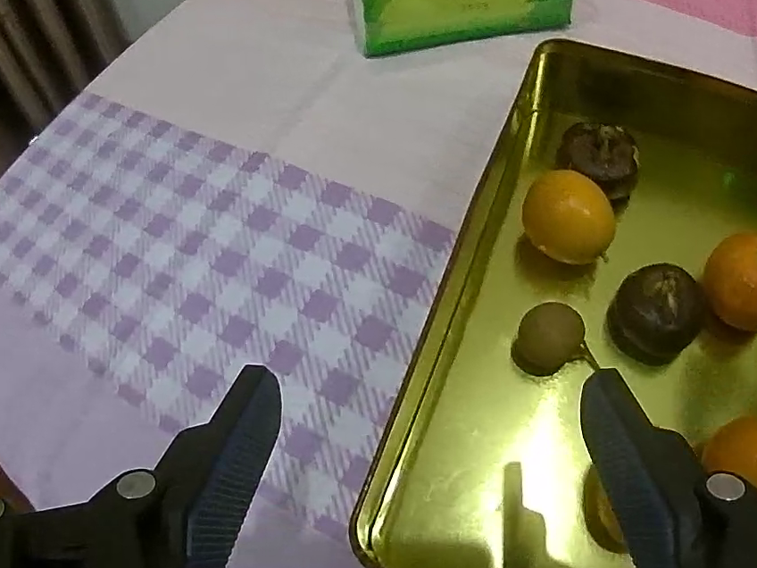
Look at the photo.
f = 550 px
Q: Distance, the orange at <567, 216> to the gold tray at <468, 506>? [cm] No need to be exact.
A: 12cm.
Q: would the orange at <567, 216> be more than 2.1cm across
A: Yes.
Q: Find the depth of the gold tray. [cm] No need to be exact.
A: 18cm.
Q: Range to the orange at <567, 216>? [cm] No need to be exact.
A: 22cm.
